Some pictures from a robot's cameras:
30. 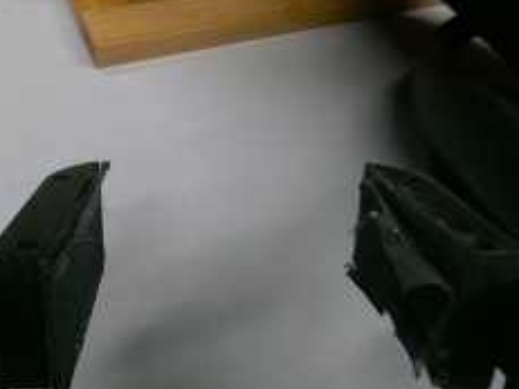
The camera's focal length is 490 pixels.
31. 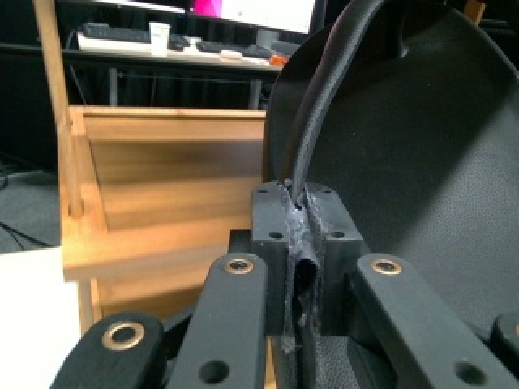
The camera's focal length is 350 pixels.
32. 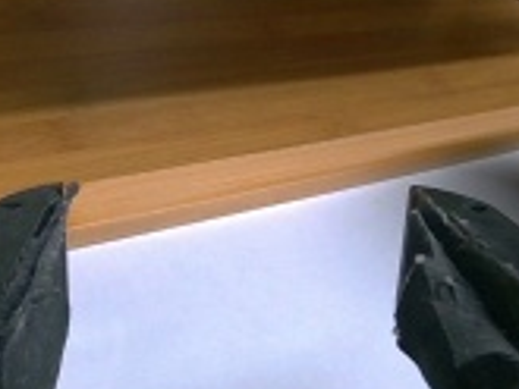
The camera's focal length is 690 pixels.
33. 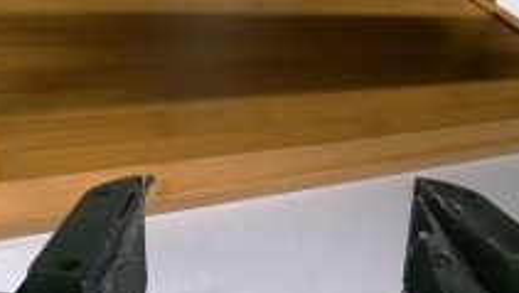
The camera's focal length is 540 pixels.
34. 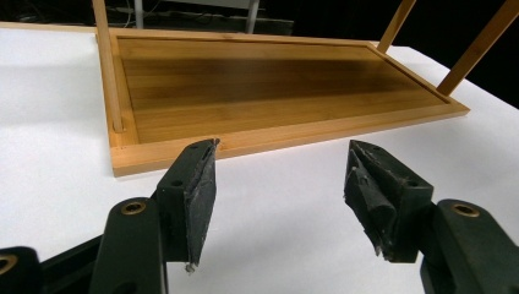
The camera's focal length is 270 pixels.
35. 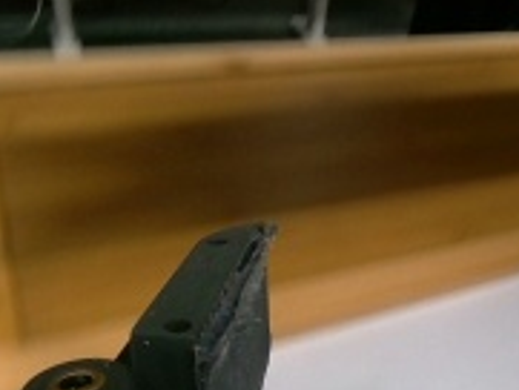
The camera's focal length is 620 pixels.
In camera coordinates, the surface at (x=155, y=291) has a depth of 252 millimeters.
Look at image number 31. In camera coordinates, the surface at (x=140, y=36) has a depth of 1421 millimeters.
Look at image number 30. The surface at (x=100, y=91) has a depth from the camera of 163 millimeters.
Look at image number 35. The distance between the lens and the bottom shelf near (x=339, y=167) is 331 millimeters.
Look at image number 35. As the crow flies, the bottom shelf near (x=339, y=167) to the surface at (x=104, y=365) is 266 millimeters.
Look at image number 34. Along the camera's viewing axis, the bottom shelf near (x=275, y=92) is 305 millimeters out.
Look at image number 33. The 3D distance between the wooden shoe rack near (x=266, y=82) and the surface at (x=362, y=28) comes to 125 millimeters.
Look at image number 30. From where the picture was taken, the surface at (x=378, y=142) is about 178 millimeters away.
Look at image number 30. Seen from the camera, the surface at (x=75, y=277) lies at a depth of 78 millimeters.
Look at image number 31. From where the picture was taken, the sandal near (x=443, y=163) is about 197 millimeters away.
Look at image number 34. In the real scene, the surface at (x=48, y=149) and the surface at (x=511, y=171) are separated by 460 millimeters, point to point.
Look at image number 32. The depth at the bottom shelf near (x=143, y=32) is 318 millimeters.
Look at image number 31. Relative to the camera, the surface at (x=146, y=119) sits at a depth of 334 millimeters.
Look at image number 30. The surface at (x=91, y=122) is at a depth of 155 millimeters.
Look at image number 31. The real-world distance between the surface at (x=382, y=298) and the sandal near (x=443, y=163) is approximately 158 millimeters.
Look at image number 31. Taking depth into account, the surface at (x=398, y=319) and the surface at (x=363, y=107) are 175 millimeters apart.
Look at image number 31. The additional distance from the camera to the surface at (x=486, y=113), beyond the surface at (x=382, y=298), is 148 millimeters.
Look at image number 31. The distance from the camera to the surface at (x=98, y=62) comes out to 1121 millimeters.
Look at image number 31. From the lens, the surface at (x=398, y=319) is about 60 millimeters away.
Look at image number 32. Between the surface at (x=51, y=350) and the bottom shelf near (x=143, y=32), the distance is 250 millimeters.
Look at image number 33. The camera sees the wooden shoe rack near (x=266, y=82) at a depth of 308 millimeters.
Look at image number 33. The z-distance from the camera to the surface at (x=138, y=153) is 234 millimeters.
